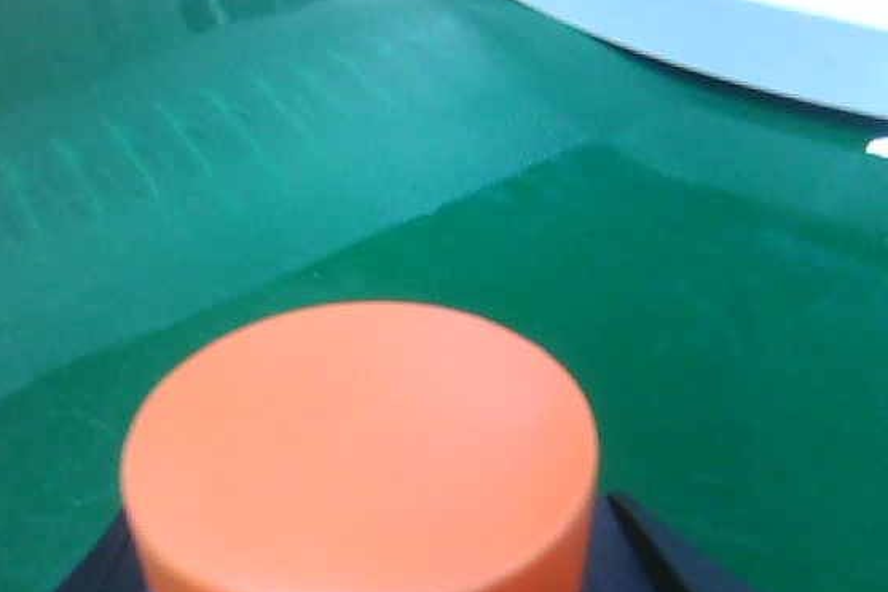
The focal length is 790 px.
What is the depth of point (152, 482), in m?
0.075
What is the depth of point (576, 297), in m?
0.307
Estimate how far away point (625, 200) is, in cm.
35.1
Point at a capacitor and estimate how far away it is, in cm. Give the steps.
Position in the image: (359, 497)
Endpoints: (129, 526), (590, 526)
Span in pixels = 590 - 129 = 461 px
Physical span ≈ 4.2 cm
Depth = focal length · physical span / span in pixels = 790 · 4.2 / 461 = 7.2 cm
